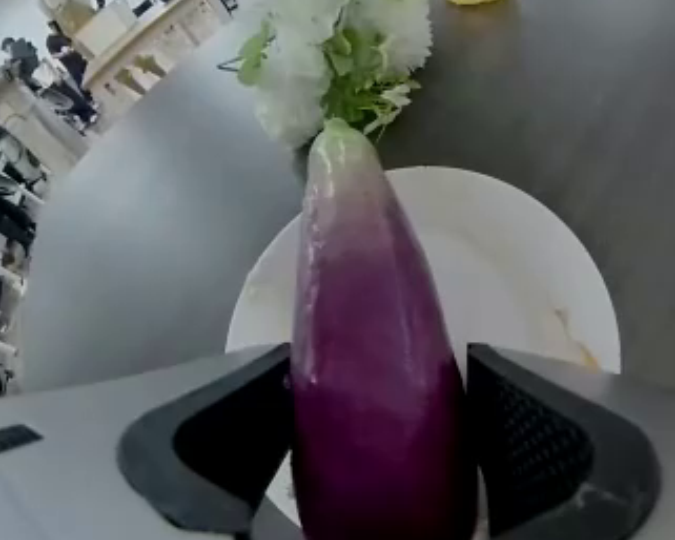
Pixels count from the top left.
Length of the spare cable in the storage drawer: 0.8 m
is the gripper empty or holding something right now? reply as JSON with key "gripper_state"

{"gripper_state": "holding something"}

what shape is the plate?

The plate is round.

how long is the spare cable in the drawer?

0.8 m

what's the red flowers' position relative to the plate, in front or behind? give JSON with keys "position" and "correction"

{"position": "behind", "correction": "the flowers are white, not red"}

Looking at this photo, what's the depth of the eggplant at 375,341?

approximately 7.6 centimetres

